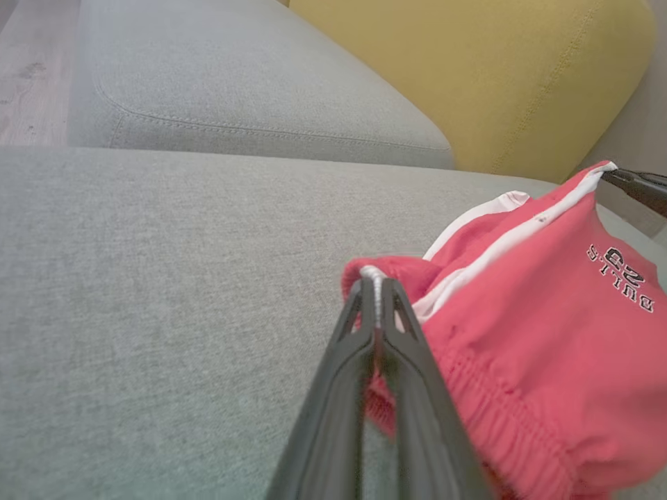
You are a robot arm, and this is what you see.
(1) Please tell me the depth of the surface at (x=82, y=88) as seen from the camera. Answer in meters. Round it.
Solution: approx. 0.42 m
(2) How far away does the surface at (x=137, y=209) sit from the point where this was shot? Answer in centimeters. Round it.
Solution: approx. 19 cm
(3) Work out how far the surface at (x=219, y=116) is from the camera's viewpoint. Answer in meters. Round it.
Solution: approx. 0.41 m
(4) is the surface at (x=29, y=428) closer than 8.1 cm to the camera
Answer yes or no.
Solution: no
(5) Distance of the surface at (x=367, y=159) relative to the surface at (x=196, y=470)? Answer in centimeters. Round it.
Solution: approx. 46 cm
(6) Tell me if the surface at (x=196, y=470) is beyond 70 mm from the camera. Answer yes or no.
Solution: yes
